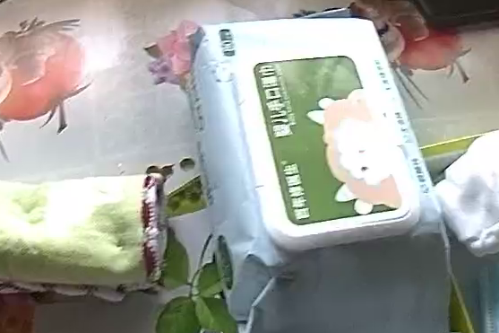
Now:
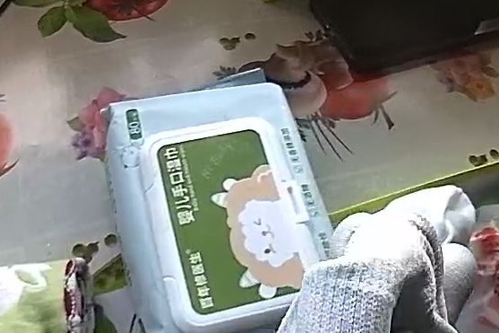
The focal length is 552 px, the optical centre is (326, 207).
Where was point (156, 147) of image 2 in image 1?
[251, 64]
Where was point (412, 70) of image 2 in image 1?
[485, 31]
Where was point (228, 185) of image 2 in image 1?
[325, 104]
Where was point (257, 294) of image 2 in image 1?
[353, 209]
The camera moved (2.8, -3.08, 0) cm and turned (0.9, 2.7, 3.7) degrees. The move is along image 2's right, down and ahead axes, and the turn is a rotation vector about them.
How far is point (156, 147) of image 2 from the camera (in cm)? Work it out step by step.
Same point in image 1: (251, 64)
Lens distortion: too large to triangulate
Estimated depth ≈ 23.9 cm
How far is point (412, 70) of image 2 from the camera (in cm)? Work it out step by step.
Same point in image 1: (485, 31)
Lens distortion: too large to triangulate
Estimated depth ≈ 38.0 cm
